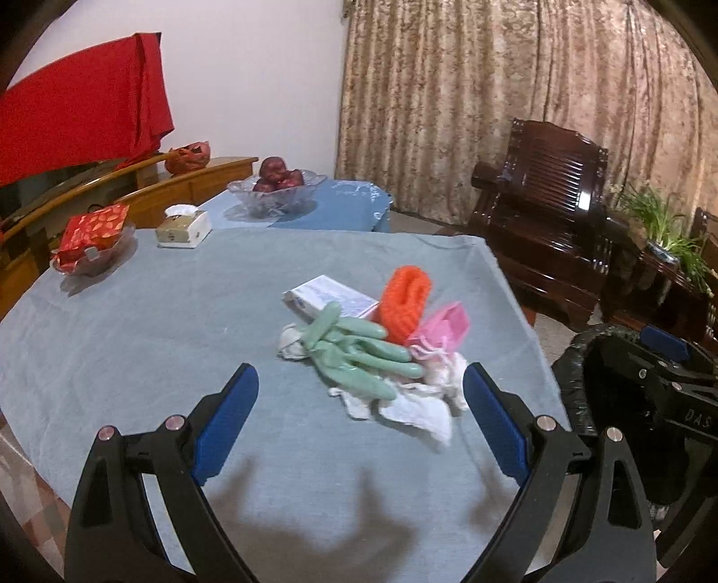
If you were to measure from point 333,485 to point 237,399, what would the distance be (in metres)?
0.147

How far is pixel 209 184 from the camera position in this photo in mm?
1163

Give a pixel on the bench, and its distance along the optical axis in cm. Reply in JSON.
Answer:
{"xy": [135, 322], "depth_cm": 31.2}

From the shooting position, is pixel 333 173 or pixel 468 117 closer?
pixel 468 117

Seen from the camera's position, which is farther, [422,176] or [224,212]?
[422,176]

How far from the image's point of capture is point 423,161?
202.9 centimetres

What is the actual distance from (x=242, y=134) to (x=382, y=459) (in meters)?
2.004

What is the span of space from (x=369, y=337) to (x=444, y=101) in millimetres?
2189

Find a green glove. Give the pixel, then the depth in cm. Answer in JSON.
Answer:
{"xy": [359, 354], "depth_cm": 25.4}

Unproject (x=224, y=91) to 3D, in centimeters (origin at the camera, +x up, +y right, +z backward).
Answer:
(130.6, -87.9, -124.7)

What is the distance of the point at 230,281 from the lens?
40.9 cm

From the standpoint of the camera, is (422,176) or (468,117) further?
(422,176)

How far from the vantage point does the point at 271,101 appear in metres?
1.580

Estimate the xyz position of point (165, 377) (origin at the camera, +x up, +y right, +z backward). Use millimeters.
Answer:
(-94, -223, -246)

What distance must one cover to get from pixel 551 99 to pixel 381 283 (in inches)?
76.56

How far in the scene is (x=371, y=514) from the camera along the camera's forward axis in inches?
6.31

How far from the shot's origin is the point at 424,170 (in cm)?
206.5

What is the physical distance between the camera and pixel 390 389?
0.227 m

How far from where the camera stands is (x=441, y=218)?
218.5 cm
